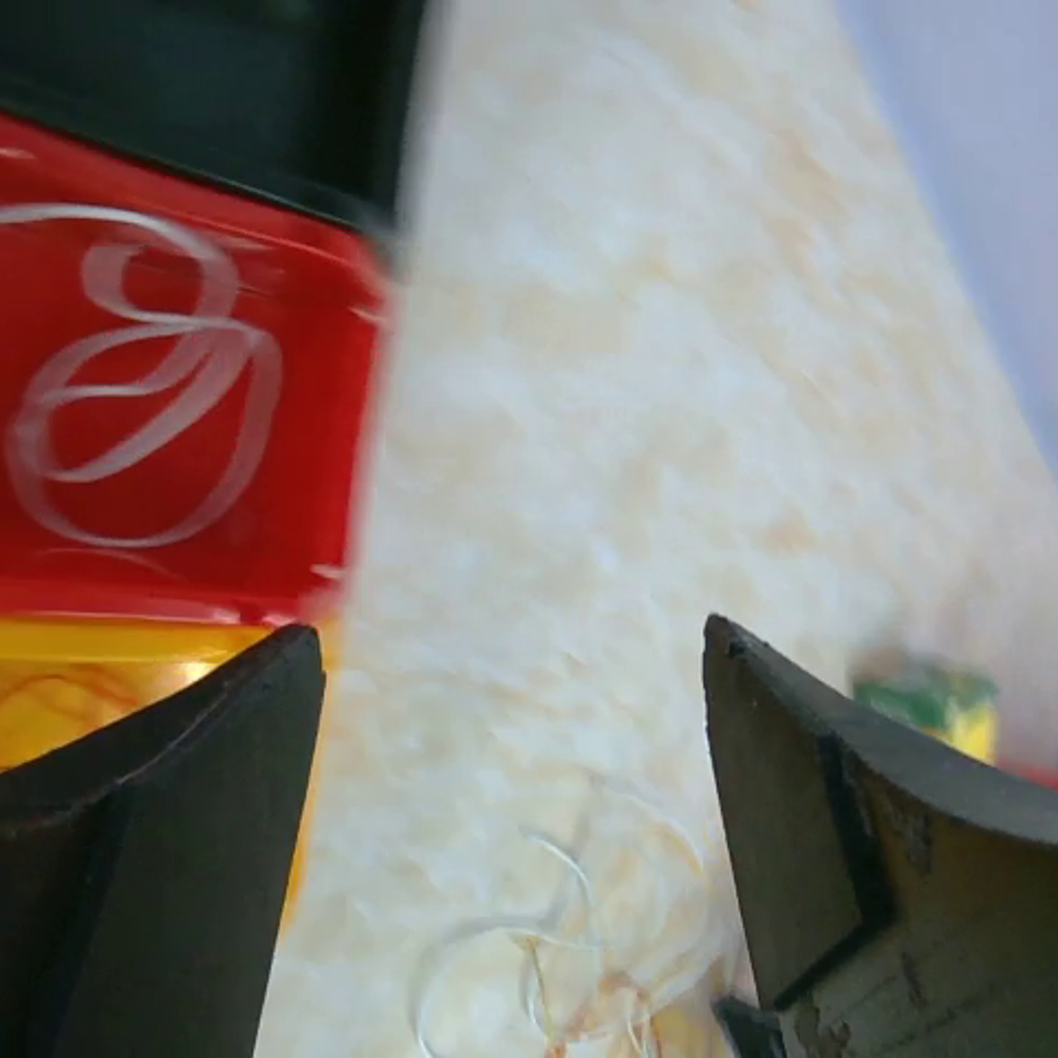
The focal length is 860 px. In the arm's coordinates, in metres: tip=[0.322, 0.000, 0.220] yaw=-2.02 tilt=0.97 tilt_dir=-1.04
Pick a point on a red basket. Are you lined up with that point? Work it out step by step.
Red basket: at (78, 369)
Where the gripper would land if it went straight down: (161, 537)
Offset right in the picture ≈ -0.024 m
Offset up in the picture ≈ 0.058 m
Picture right, in the arm's axes = (cos(yaw), sin(yaw)) = (cos(-2.02), sin(-2.02)) = (-0.434, -0.901)
Picture up, in the arm's axes = (-sin(yaw), cos(yaw)) = (0.901, -0.434)
Move = offset right × picture right + offset up × picture up = -0.024 × (-0.434, -0.901) + 0.058 × (0.901, -0.434) = (0.063, -0.004) m
New position = tip + move = (0.322, 0.000) + (0.063, -0.004) = (0.385, -0.004) m
Distance to move = √(0.063² + (-0.004)²) = 0.063 m
Lined up (within 0.02 m)? 0.063 ≥ 0.02, so no
